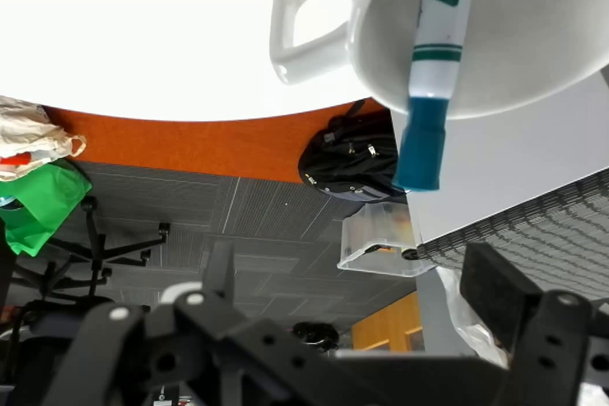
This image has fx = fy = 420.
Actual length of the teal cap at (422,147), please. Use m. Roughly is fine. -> Somewhere around 0.03 meters.
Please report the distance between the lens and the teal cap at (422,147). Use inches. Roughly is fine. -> 6 inches from the camera.
